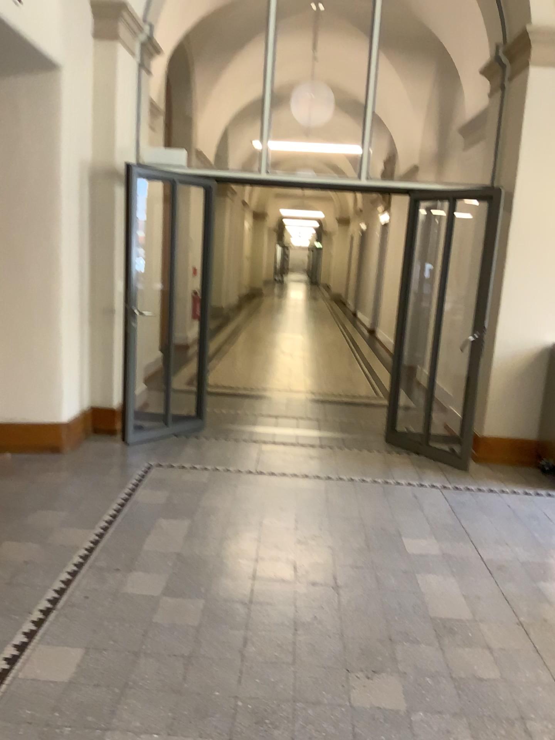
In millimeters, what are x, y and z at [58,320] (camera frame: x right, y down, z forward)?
(-1554, -292, 4395)

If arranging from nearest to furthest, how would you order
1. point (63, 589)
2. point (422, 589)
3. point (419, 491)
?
1. point (63, 589)
2. point (422, 589)
3. point (419, 491)

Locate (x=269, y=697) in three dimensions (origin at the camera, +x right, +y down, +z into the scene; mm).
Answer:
(-27, 1182, 2182)

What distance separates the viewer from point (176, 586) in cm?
285

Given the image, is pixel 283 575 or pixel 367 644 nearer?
pixel 367 644

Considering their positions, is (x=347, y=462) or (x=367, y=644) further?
(x=347, y=462)

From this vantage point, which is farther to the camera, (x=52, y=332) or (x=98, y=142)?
(x=98, y=142)

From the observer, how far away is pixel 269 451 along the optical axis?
487 cm

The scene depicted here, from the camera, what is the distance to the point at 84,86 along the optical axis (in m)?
4.45

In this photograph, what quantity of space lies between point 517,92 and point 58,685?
15.3 feet

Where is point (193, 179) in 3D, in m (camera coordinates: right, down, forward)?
(-0.66, -1.45, 4.89)

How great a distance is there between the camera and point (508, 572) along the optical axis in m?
3.16

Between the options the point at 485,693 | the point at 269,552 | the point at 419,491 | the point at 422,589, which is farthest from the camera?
the point at 419,491

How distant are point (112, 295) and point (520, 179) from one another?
10.7ft

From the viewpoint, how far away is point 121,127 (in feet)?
16.0

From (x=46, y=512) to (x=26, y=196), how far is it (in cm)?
215

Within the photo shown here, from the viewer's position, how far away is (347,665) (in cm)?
238

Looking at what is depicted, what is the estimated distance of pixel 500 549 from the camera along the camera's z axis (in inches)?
135

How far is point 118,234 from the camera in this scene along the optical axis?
191 inches

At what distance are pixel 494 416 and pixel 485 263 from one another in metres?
1.23

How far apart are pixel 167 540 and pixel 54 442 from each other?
1.70 m

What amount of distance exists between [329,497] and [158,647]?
5.95 ft

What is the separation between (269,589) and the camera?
2873mm
